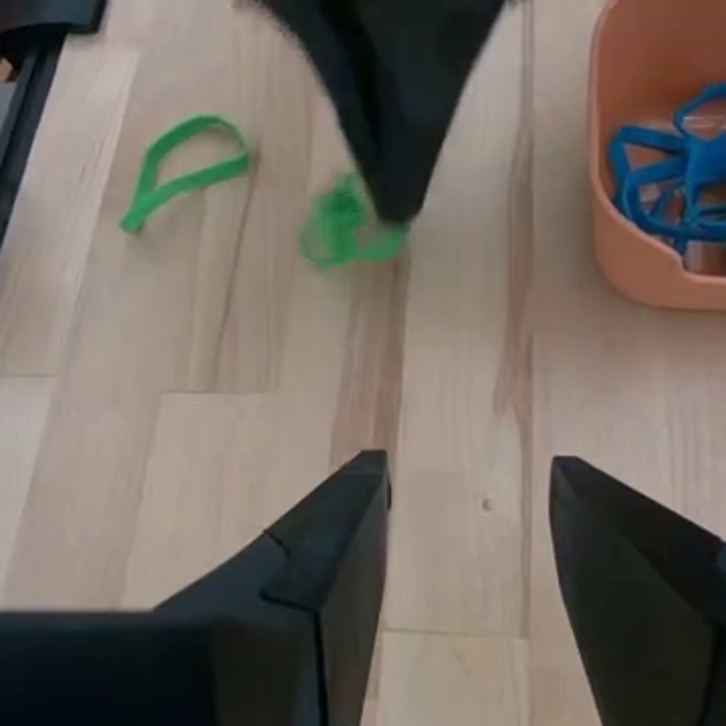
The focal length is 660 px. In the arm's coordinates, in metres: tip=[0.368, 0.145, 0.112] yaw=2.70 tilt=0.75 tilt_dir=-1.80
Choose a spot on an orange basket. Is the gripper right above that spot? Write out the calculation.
Orange basket: at (678, 47)
Spot straight below the gripper: (512, 548)
Offset right in the image: about 0.068 m
Offset up in the image: about 0.164 m
Image right, in the arm's axes = (cos(yaw), sin(yaw)) = (cos(2.70), sin(2.70)) = (-0.904, 0.427)
Image up, in the arm's axes = (-sin(yaw), cos(yaw)) = (-0.427, -0.904)
Move = offset right * image right + offset up * image up = 0.068 * (-0.904, 0.427) + 0.164 * (-0.427, -0.904) = (-0.132, -0.119) m
New position = tip + move = (0.368, 0.145) + (-0.132, -0.119) = (0.236, 0.026) m
Length of the move = sqrt((-0.132)^2 + (-0.119)^2) = 0.178 m
Lined up (within 0.02 m)? 0.178 >= 0.02, so no
